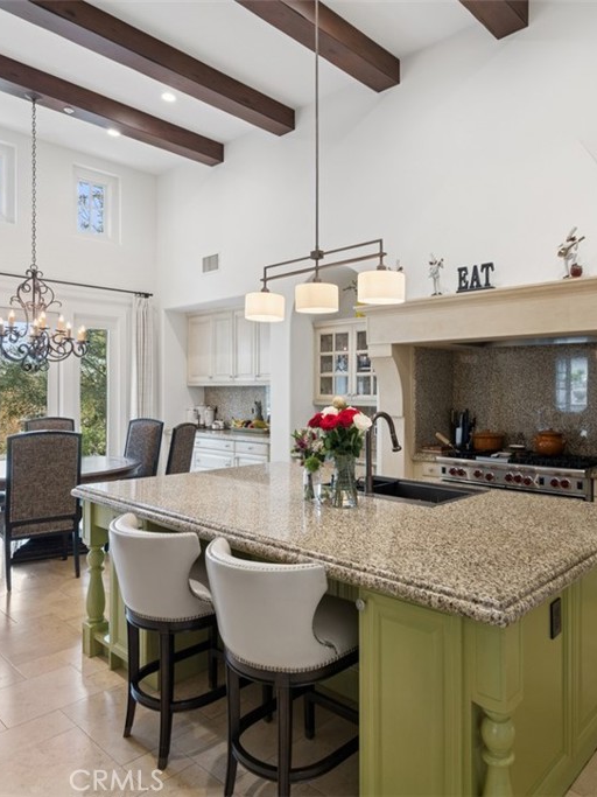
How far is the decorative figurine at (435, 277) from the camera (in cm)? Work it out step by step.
Edges: (433, 254), (433, 296)
True size ~ 33.0 cm
Size in the image = 296 - 254 = 42 px
Focal length ~ 530 px
Depth = focal length * true size / size in the image = 530 * 33.0 / 42 = 416.4 cm
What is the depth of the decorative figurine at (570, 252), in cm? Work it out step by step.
Edges: (573, 227), (570, 278)
True size ~ 34.7 cm
Size in the image = sqrt((573 - 570)**2 + (278 - 227)**2) = 51 px
Depth = focal length * true size / size in the image = 530 * 34.7 / 51 = 360.6 cm
